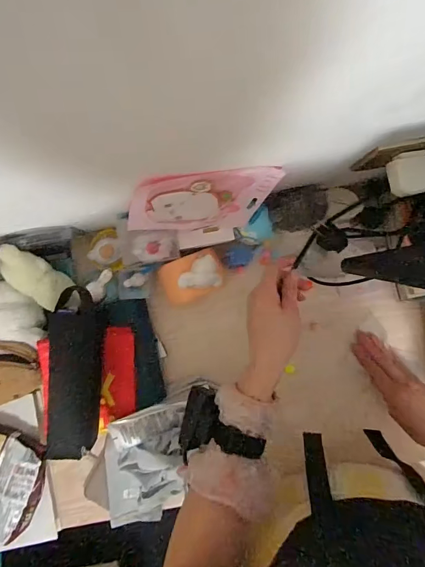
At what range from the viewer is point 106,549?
0.893 m

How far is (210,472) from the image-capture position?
17.38 inches

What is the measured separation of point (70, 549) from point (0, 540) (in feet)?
1.285

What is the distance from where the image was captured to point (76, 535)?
2.923ft

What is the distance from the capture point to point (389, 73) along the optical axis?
0.708 meters

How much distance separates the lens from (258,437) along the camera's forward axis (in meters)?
0.450

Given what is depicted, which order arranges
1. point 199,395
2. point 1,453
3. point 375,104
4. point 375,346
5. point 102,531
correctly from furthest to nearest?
point 102,531 > point 375,104 > point 375,346 > point 1,453 > point 199,395

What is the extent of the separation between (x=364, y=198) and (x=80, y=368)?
49.4 centimetres

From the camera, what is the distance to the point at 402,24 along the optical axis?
65.0cm

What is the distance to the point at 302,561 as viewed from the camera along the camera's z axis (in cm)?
42.5

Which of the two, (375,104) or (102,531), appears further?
(102,531)

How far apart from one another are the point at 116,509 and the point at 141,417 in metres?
0.156

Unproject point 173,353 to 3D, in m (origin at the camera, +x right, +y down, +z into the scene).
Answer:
(-0.063, 0.109, 0.625)

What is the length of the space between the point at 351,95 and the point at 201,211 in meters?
0.487

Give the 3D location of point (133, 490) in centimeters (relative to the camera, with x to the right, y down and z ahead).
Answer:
(-12.1, 31.2, 61.6)

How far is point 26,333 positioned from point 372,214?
53.8cm

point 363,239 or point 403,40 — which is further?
point 403,40

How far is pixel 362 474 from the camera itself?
0.506m

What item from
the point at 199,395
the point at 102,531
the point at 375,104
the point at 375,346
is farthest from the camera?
the point at 102,531

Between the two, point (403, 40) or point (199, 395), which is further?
point (403, 40)

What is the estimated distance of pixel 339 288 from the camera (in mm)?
656

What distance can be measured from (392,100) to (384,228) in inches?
13.14

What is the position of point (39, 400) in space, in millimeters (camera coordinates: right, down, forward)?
(-270, 180, 609)
